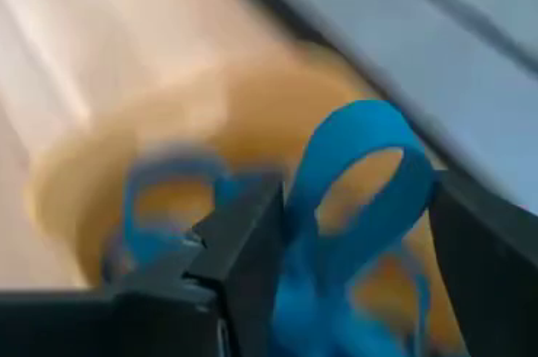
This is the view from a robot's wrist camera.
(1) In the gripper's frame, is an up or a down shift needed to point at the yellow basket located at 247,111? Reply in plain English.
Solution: You'd move down.
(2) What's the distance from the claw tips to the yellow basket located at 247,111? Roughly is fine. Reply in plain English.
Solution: Looks like 134 millimetres.
